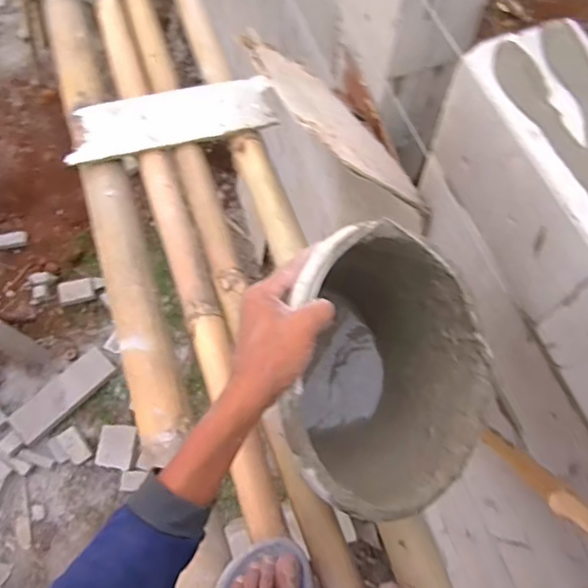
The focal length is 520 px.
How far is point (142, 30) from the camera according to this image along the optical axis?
0.992 metres

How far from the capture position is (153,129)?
0.902m

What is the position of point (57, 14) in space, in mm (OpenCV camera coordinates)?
(-481, -567, 1009)

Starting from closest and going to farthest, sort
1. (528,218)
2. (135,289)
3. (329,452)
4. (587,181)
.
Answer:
1. (587,181)
2. (528,218)
3. (329,452)
4. (135,289)

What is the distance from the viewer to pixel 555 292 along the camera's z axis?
2.005ft

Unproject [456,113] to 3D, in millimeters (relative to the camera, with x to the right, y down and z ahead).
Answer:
(216, -240, 675)

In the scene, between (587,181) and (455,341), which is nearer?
(587,181)

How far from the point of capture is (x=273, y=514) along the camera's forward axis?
0.690 meters

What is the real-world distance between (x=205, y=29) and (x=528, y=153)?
779 millimetres

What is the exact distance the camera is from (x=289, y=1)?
1.225m

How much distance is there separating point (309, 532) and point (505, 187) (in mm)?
493

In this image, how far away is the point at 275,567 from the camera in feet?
2.067

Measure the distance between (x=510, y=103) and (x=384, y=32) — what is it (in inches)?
12.21

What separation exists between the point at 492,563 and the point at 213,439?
1027 millimetres

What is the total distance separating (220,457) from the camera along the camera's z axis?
435mm

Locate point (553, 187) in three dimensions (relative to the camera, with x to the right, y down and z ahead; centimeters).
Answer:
(27.0, -11.1, 53.7)

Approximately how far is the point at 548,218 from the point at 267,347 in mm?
345

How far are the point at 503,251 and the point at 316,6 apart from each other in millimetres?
703

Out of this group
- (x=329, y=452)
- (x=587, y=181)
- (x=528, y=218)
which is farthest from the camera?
(x=329, y=452)

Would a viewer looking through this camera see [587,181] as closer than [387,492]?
Yes

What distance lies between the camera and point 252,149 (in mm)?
914

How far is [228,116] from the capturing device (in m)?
0.921

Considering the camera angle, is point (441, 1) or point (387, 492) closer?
point (387, 492)
